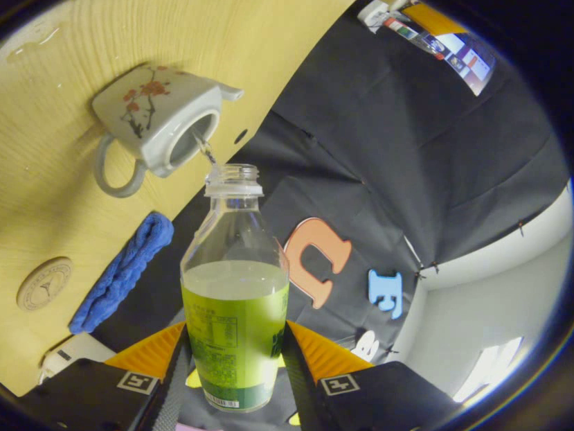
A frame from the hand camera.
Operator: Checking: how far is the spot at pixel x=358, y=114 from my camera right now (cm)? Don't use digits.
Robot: Seventy-seven centimetres
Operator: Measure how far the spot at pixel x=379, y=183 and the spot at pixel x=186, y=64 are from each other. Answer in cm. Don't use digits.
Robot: One hundred seven centimetres
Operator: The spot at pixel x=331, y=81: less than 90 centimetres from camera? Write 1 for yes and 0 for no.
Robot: 1
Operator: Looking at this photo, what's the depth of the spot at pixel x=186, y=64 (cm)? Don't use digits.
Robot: Sixteen centimetres
